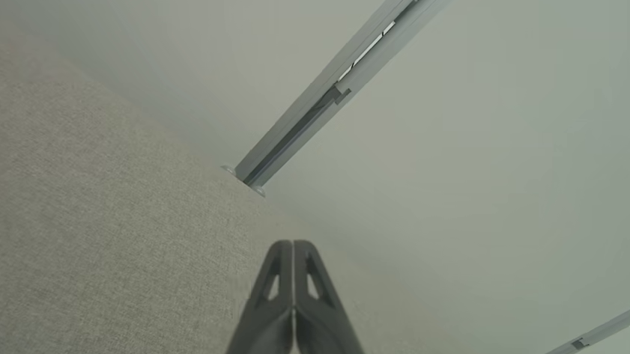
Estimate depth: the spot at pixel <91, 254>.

The depth is 206 mm.

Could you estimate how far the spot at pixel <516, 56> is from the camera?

About 685 mm from the camera.

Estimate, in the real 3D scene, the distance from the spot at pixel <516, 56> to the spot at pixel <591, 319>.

Just about 811 mm.

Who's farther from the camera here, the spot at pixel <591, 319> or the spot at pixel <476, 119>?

The spot at pixel <591, 319> is the farther one.

